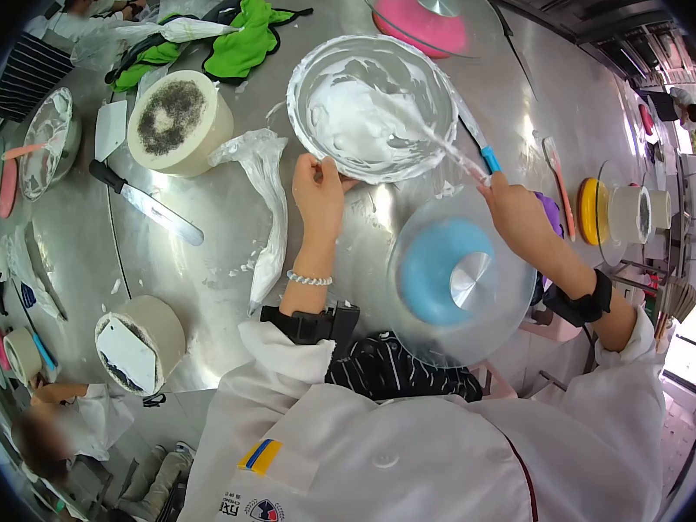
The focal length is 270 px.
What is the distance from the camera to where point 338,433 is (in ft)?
0.614

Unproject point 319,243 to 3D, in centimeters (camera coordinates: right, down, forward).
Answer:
(-3.0, -1.9, 28.2)

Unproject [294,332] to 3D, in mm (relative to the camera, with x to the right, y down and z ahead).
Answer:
(-58, 77, 279)

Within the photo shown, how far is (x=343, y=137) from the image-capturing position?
0.381 m

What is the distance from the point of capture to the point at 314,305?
0.297 metres

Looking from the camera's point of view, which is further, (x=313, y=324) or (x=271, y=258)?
(x=271, y=258)

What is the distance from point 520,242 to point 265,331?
285 millimetres

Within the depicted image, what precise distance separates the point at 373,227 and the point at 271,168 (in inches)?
7.15

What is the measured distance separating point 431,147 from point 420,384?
34.8cm

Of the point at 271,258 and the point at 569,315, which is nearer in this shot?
the point at 569,315

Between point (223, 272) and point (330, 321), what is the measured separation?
0.209 metres

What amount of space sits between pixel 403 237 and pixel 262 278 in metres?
0.228

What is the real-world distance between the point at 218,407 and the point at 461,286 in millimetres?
368

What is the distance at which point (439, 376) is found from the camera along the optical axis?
1.211 feet

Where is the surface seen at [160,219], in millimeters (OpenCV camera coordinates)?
(-313, -71, 362)

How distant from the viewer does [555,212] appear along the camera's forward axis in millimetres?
419

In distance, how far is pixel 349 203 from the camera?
41.9 centimetres

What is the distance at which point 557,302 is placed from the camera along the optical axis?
0.820 ft

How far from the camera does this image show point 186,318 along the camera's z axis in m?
0.397

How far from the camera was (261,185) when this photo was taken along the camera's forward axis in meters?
0.356
